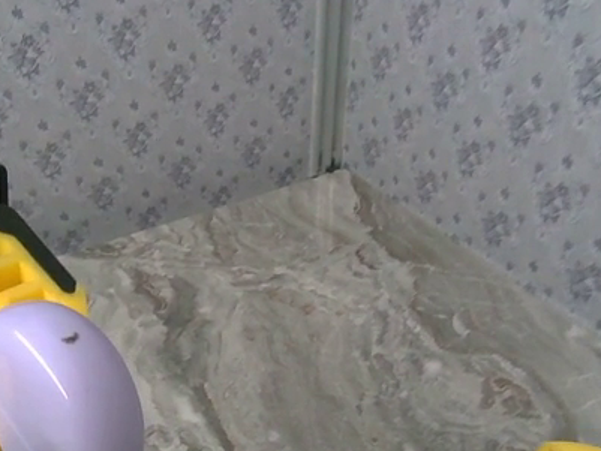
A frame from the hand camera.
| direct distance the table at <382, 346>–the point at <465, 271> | 16.7 cm |
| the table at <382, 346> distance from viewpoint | 59.0 cm |
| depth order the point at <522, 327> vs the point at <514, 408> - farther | the point at <522, 327> |
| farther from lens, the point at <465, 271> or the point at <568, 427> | the point at <465, 271> |
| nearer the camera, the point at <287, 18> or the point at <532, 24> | the point at <532, 24> |
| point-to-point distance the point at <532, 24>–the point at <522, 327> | 30.1 cm |
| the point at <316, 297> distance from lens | 64.8 cm |
